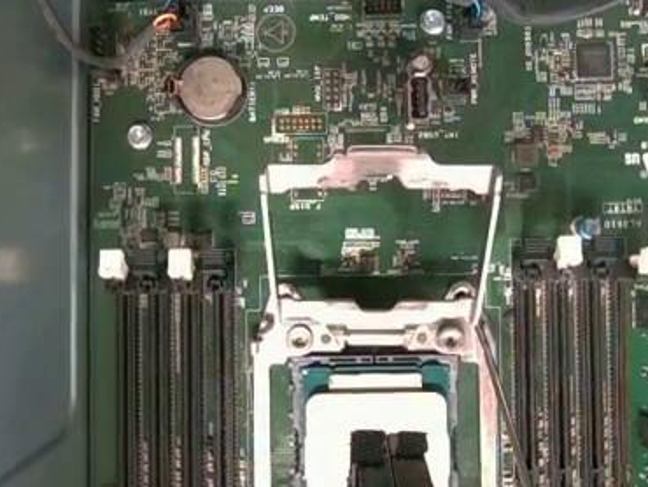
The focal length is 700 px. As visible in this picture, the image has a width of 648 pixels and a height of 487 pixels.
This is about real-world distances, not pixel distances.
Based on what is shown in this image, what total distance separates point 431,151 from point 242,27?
0.073 metres

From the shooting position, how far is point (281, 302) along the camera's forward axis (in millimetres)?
211

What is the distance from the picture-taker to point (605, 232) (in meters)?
0.217

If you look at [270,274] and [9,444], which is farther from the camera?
[270,274]

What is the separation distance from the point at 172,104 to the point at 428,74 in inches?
3.20

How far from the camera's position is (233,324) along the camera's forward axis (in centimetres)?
22.2

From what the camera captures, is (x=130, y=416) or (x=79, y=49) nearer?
(x=79, y=49)

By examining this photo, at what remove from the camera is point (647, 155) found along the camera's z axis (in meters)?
0.216

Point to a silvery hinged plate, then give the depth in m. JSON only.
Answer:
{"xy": [379, 176], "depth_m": 0.213}

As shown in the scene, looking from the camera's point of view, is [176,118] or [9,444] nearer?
[9,444]

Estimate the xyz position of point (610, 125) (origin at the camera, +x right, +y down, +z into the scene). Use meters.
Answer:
(0.092, -0.038, 0.217)

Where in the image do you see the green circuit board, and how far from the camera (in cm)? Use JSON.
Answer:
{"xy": [352, 114], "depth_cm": 22.0}

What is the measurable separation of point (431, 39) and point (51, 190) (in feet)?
0.411

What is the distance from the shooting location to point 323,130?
0.221 metres

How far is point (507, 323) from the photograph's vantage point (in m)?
0.219

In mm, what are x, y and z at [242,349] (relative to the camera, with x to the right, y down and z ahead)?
(-25, 33, 223)

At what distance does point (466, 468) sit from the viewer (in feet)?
0.723

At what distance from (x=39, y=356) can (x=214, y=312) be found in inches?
2.01

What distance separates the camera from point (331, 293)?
0.222m
